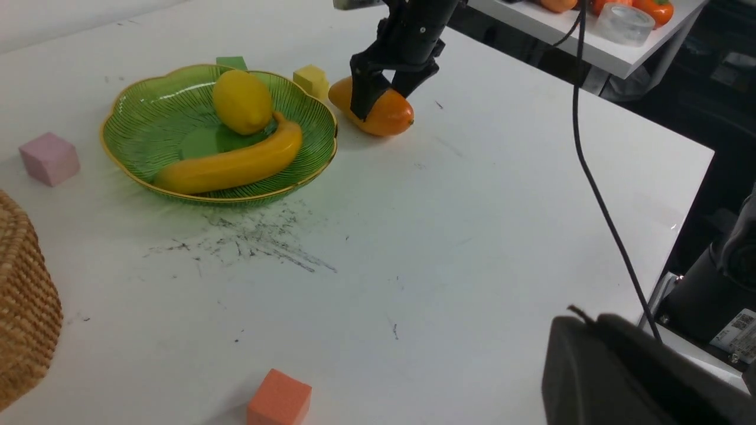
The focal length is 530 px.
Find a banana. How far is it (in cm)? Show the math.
Position in the image: (240, 167)
Edges: (176, 192), (301, 130)
Apparent size = sqrt((301 - 176)^2 + (192 - 130)^2) = 140 px
Actual size ≈ 14.9 cm
Distance = focal length * actual size / apparent size = 530 * 14.9 / 140 = 56.4 cm
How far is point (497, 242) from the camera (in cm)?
58.6
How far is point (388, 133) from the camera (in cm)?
66.5
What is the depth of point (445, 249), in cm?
56.9
